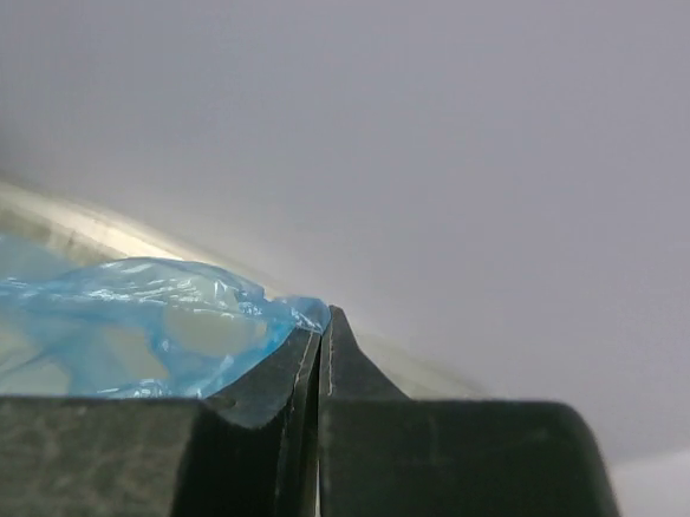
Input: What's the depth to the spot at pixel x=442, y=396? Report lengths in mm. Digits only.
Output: 574
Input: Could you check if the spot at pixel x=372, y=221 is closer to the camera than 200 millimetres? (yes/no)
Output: No.
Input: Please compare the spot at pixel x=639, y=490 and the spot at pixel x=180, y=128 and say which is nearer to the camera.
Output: spot at pixel x=180, y=128
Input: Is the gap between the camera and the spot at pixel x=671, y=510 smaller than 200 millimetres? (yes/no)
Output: No.
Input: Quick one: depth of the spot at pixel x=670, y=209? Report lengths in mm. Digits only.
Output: 306
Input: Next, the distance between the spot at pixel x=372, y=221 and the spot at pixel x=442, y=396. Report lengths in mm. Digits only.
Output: 270
